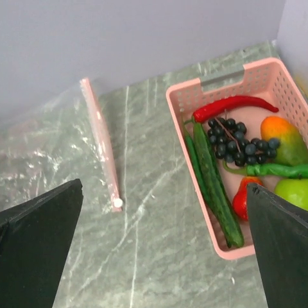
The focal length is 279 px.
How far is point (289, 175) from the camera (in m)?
0.419
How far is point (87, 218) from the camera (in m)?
0.490
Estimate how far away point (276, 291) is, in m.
0.104
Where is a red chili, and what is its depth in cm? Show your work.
Position in the image: (231, 103)
Edge pixels: (194, 111), (267, 102)
Size in the image = sqrt((267 - 194)^2 + (111 - 102)^2) = 74 px
Actual size: about 14.0 cm
Distance = focal length * actual size / size in the image = 279 * 14.0 / 74 = 52.8 cm
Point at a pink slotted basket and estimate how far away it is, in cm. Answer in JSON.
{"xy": [306, 118], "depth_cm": 44.3}
